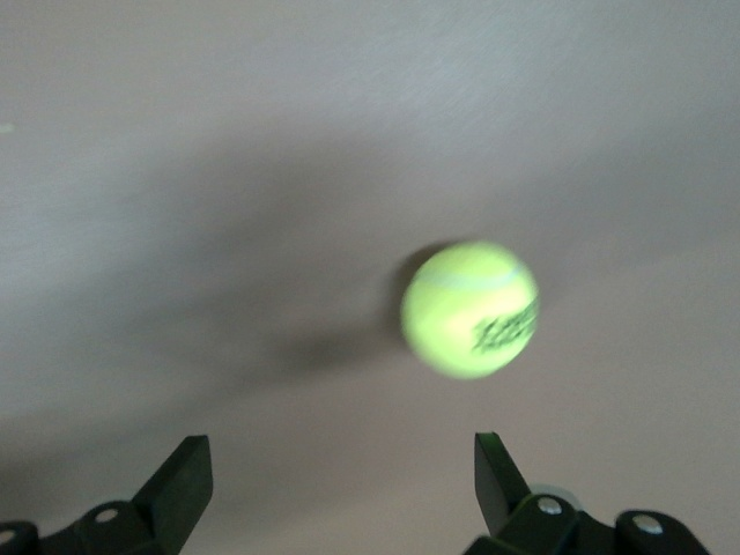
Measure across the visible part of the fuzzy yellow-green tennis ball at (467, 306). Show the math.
Actual span ~ 6.6 cm
Edge pixels: (424, 263), (516, 356)
Apparent span = sqrt((516 - 424)**2 + (356 - 263)**2) = 131 px
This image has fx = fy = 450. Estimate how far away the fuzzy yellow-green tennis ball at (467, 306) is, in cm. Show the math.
Depth = focal length * actual span / apparent span = 450 * 6.6 / 131 = 22.7 cm
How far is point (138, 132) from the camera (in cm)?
23.6
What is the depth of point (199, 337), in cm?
27.7
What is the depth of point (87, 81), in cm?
22.7
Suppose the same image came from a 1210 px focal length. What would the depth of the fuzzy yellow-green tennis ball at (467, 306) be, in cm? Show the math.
Depth = focal length * actual span / apparent span = 1210 * 6.6 / 131 = 61.0 cm
